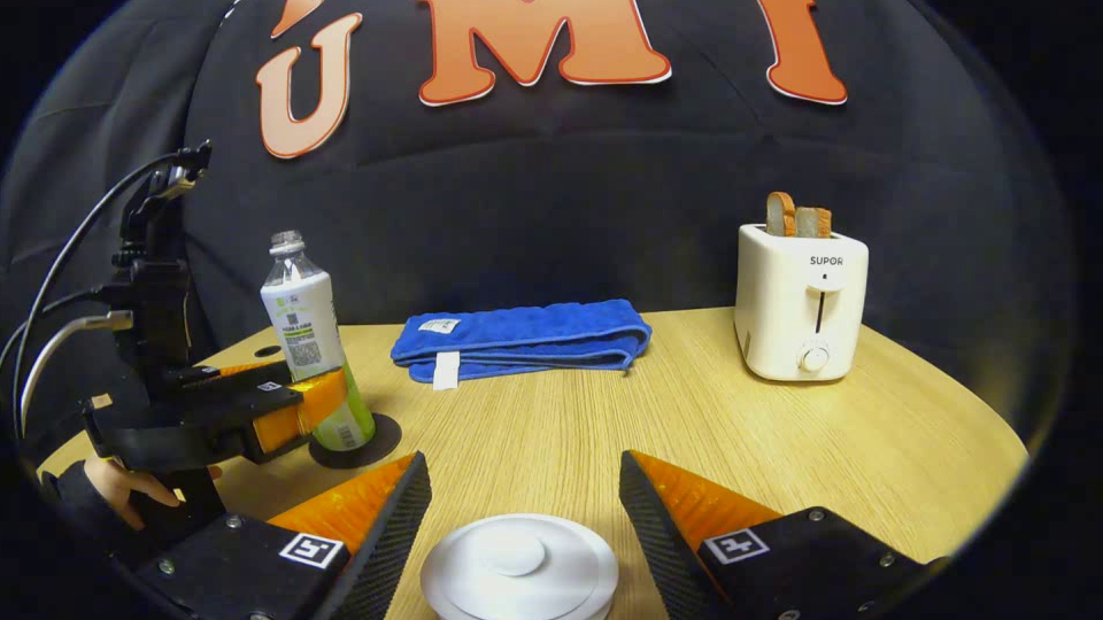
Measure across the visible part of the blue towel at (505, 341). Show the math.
True size ≈ 35.2 cm
Edge pixels: (391, 349), (651, 332)
Apparent size = √((651 - 391)² + (349 - 332)²) = 261 px
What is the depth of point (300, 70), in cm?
45.7
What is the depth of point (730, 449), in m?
0.234
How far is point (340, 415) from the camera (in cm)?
27.1
